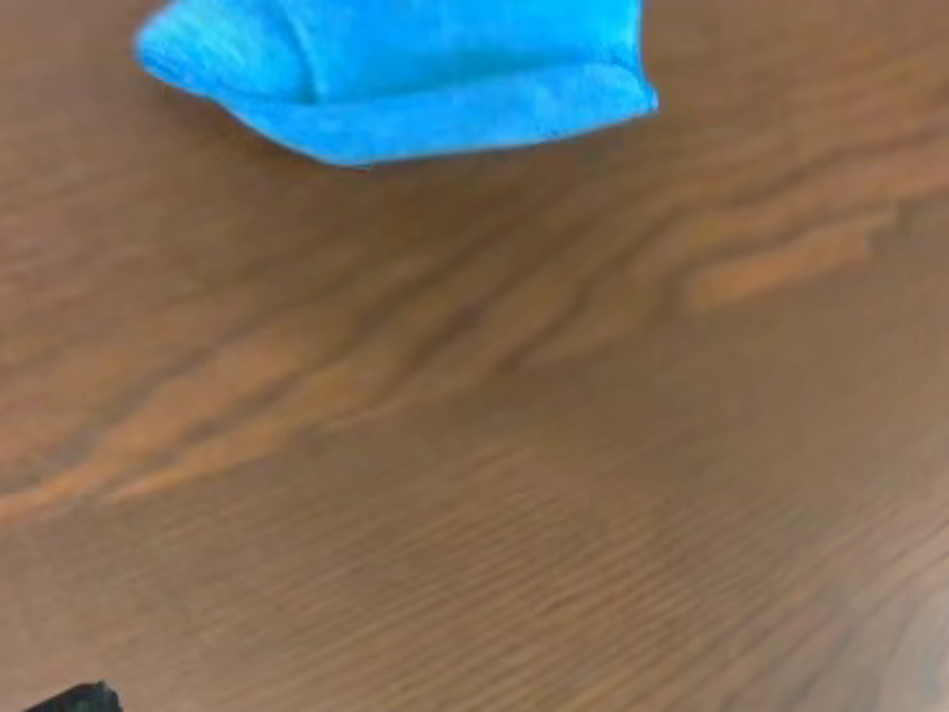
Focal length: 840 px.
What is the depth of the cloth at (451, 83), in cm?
31.5
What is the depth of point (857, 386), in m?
0.346
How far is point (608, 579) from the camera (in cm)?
30.7
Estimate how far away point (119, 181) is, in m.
0.294
